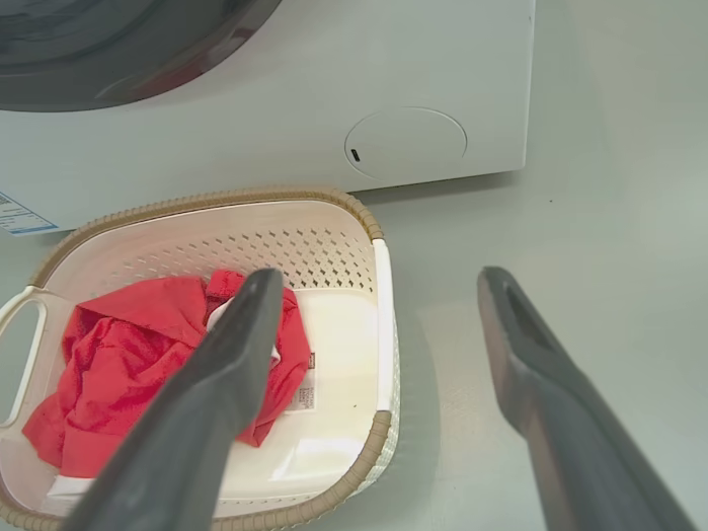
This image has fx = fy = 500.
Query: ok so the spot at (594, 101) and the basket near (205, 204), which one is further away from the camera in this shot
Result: the spot at (594, 101)
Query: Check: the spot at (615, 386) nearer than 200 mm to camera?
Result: no
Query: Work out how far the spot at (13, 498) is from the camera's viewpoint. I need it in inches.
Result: 13.8 in
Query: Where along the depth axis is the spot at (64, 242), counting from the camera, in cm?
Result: 42.6 cm
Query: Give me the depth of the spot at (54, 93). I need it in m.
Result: 0.359 m
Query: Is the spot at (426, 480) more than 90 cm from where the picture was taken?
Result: no
